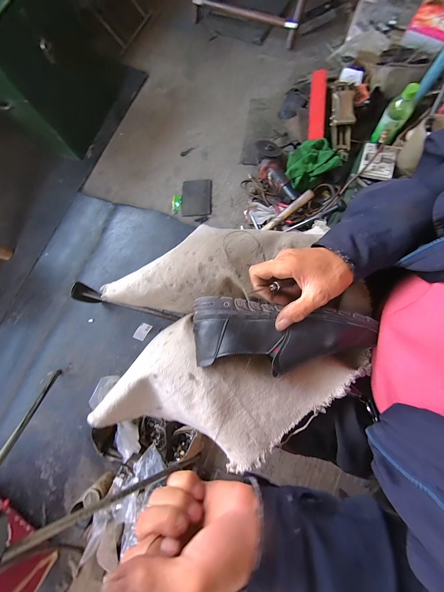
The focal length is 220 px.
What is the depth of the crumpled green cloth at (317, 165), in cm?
71.0
